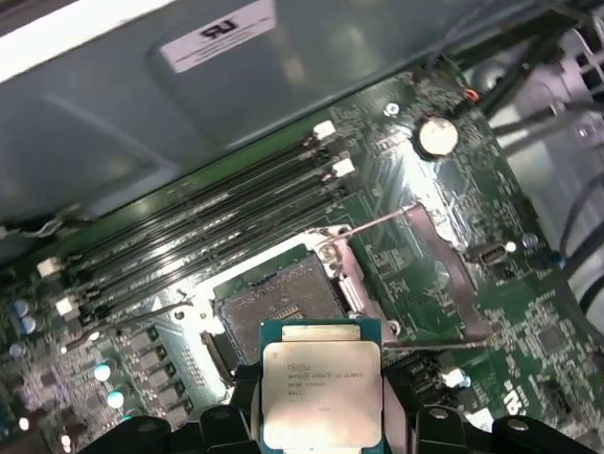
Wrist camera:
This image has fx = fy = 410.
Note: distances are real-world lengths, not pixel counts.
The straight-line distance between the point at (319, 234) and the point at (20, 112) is 5.7 inches.
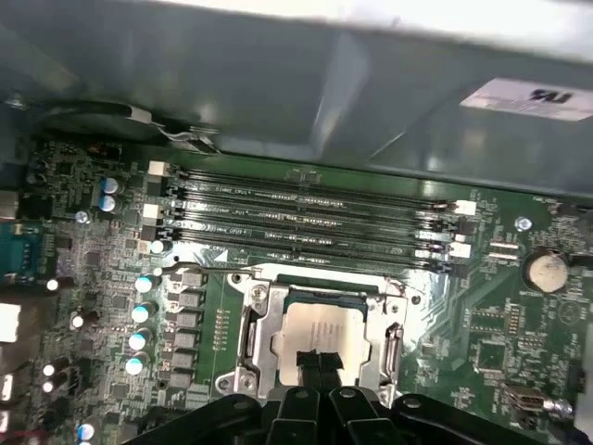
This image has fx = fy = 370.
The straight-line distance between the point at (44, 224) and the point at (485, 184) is 9.1 inches.
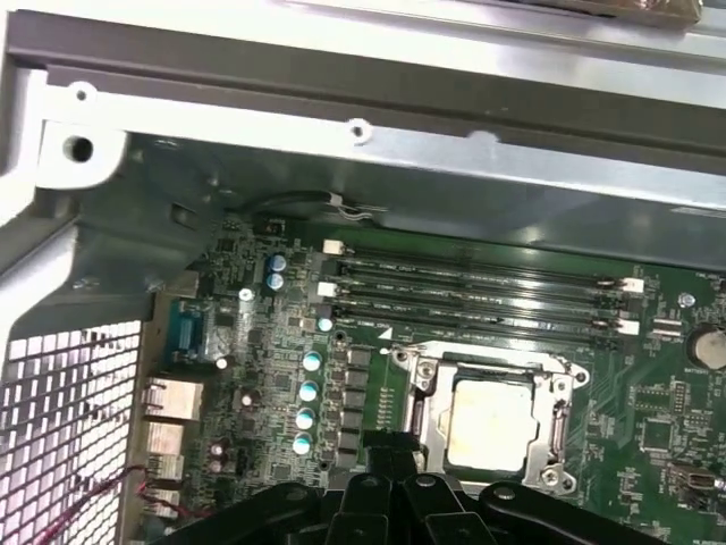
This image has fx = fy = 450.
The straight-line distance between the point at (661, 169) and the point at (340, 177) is 3.8 inches.
